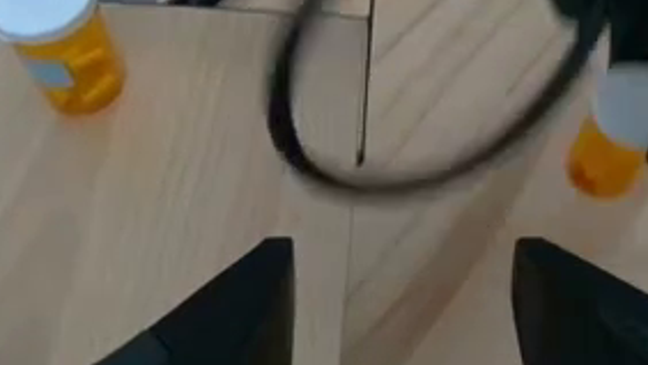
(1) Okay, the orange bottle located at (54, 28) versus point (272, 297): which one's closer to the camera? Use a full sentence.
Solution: Looking at the orange bottle located at (54, 28) and point (272, 297), what sits nearer the lens is point (272, 297).
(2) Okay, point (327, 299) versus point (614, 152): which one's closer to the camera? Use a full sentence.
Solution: Looking at point (327, 299) and point (614, 152), what sits nearer the lens is point (327, 299).
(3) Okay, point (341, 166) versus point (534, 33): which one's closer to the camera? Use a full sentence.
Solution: Looking at point (341, 166) and point (534, 33), what sits nearer the lens is point (341, 166).
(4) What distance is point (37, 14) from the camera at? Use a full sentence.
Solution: The picture puts point (37, 14) at a depth of 11.8 inches.
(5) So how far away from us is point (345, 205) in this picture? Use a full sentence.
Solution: In camera coordinates, point (345, 205) has a depth of 13.1 inches.
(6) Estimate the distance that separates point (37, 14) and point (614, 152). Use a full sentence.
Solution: The vector from point (37, 14) to point (614, 152) has a length of 10.9 inches.
